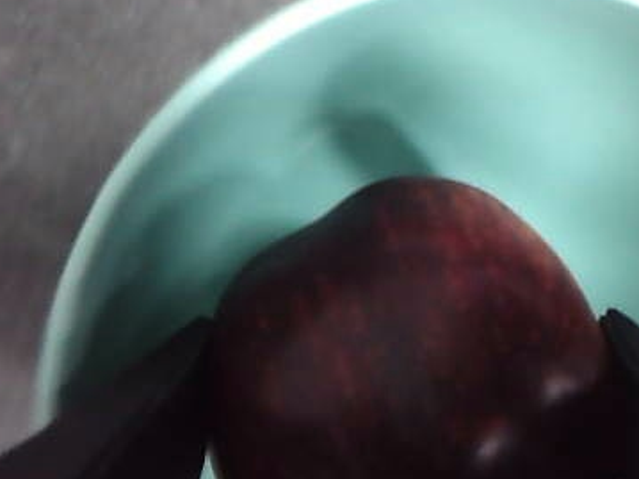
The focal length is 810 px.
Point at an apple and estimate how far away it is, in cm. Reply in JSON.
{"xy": [417, 410], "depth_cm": 9.7}
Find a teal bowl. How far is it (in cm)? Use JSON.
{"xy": [550, 84], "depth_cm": 14.0}
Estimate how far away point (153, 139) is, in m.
0.107
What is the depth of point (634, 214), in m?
0.151
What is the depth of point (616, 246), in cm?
15.6
